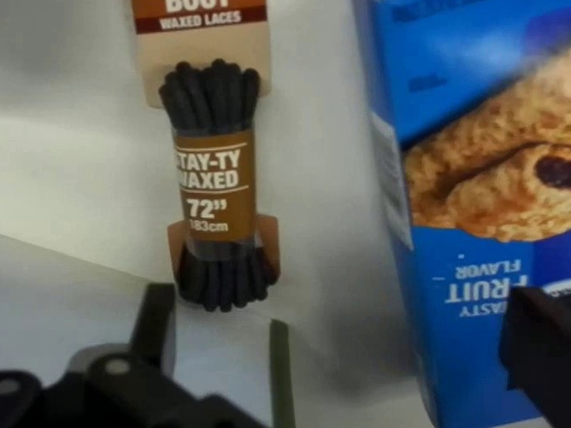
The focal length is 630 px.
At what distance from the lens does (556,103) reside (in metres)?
0.211

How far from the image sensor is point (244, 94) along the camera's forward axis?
220 millimetres

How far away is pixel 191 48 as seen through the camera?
0.225 m

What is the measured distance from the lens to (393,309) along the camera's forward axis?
0.296 metres

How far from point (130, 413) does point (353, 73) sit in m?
0.173

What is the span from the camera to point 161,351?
125 millimetres

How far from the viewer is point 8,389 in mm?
101

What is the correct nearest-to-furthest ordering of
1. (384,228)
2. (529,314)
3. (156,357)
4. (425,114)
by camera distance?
(156,357)
(529,314)
(425,114)
(384,228)

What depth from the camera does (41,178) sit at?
244 millimetres

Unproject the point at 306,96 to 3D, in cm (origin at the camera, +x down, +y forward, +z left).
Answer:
(-4.4, 24.3, -0.7)

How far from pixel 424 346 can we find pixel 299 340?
6.2 centimetres

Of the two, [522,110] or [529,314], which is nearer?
[529,314]

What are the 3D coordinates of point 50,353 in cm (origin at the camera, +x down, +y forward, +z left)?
(4.8, 20.6, 8.1)

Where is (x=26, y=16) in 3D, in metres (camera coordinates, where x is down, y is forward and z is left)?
(-0.070, 0.216, 0.091)

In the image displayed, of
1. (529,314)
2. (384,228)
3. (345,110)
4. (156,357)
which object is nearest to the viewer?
(156,357)

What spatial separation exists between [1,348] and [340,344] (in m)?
0.160

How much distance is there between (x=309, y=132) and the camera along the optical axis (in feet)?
0.819

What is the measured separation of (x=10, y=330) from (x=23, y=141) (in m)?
0.075

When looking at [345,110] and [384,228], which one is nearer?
[345,110]

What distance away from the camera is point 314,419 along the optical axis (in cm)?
32.5

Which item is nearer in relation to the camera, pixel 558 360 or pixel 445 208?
pixel 558 360

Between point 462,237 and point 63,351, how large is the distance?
0.146m

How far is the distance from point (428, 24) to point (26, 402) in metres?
0.156
